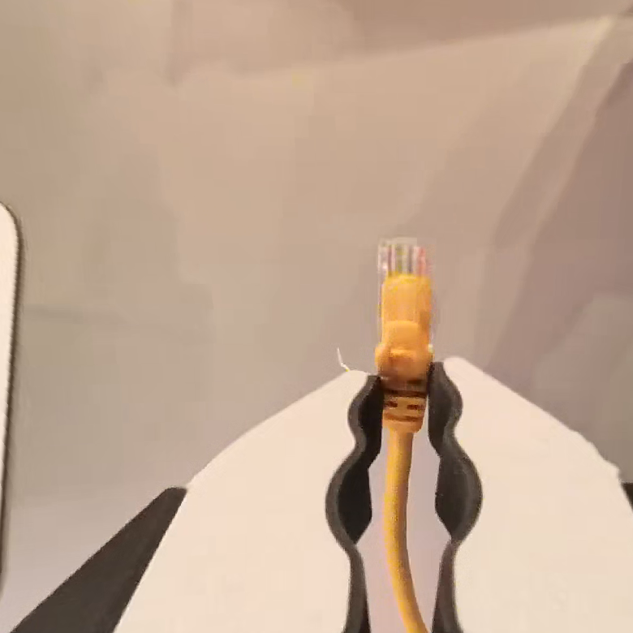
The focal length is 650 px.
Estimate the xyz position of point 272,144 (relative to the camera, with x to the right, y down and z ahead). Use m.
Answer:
(-0.017, -0.075, 0.323)

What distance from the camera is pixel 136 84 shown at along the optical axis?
0.364m

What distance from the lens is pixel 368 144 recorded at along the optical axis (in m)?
0.301

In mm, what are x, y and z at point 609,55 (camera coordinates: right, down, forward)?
(117, -99, 263)

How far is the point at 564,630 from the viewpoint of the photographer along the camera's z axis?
0.211 feet

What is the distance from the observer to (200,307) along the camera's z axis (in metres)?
0.322

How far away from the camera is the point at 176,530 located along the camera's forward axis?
8.6 cm

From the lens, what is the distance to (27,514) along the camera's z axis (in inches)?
13.45

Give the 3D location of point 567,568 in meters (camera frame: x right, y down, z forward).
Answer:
(0.031, 0.031, 0.072)

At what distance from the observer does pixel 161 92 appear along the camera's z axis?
35.7 centimetres

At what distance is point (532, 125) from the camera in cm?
27.1

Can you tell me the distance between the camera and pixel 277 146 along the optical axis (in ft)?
1.055
